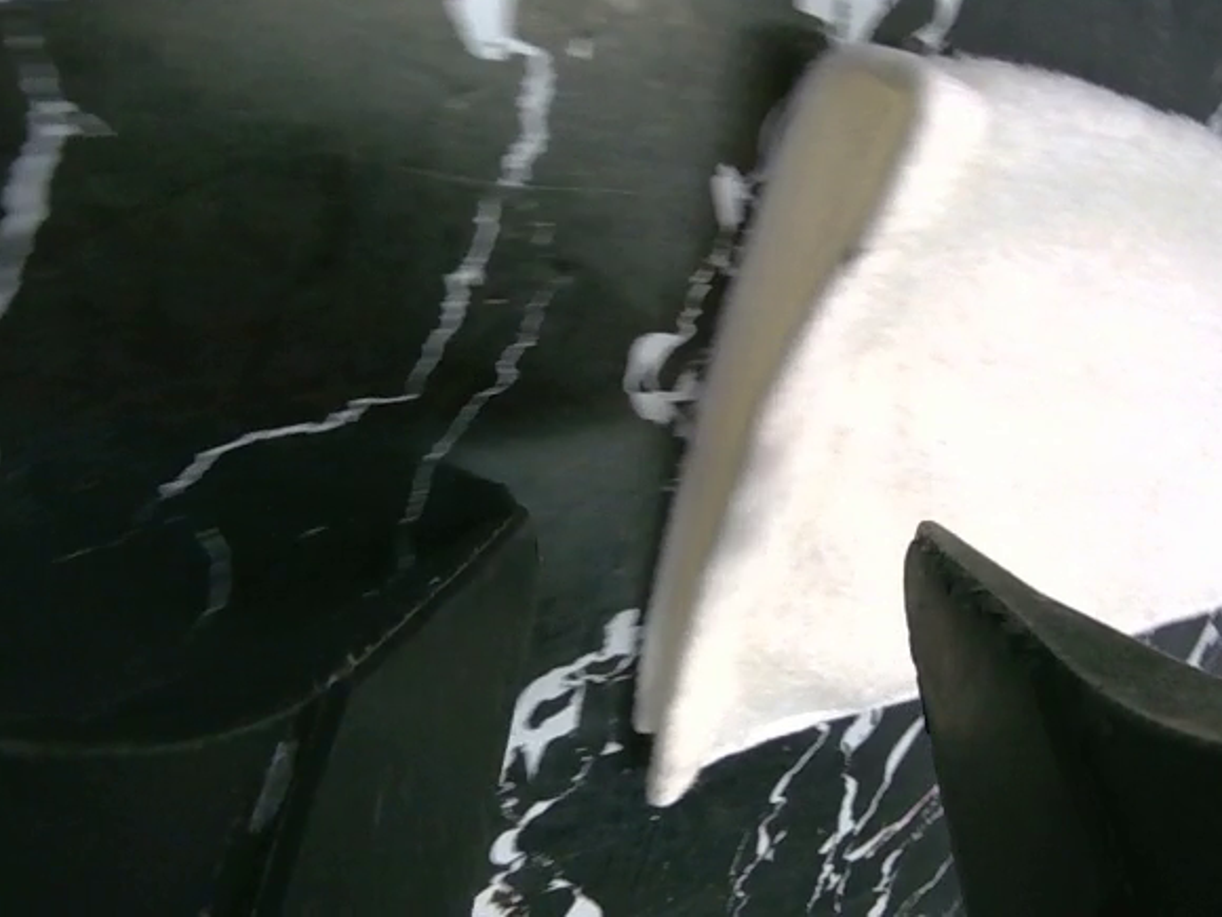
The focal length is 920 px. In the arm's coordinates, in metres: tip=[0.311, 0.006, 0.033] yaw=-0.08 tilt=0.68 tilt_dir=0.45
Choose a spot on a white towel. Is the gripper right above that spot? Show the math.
White towel: pixel (1098, 346)
Going straight down, the gripper lands at: (654, 479)
Offset right in the image: about 0.114 m
Offset up in the image: about -0.002 m
Image right, in the arm's axes = (cos(yaw), sin(yaw)) = (cos(-0.08), sin(-0.08)) = (0.997, -0.080)
Image up, in the arm's axes = (-sin(yaw), cos(yaw)) = (0.080, 0.997)
Move = offset right * image right + offset up * image up = 0.114 * (0.997, -0.080) + (-0.002) * (0.080, 0.997) = (0.113, -0.011) m
Goal = tip + move = (0.311, 0.006) + (0.113, -0.011) = (0.424, -0.005) m
Distance to move = sqrt(0.113^2 + (-0.011)^2) = 0.114 m
Lined up (within 0.02 m)? 0.114 >= 0.02, so no
